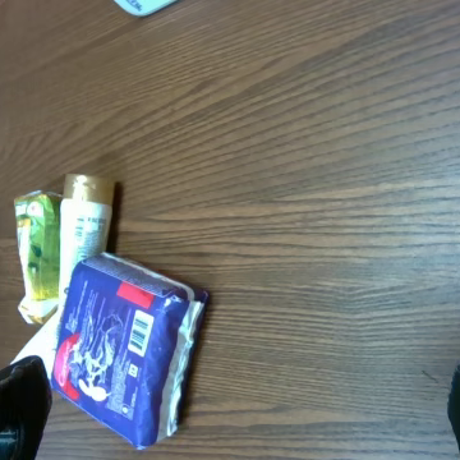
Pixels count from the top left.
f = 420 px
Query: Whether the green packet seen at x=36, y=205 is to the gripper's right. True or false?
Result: false
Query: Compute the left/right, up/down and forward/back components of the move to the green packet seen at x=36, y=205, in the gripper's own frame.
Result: 21.8 centimetres to the left / 8.3 centimetres down / 32.2 centimetres forward
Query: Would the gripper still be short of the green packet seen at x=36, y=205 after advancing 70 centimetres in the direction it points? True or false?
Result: false
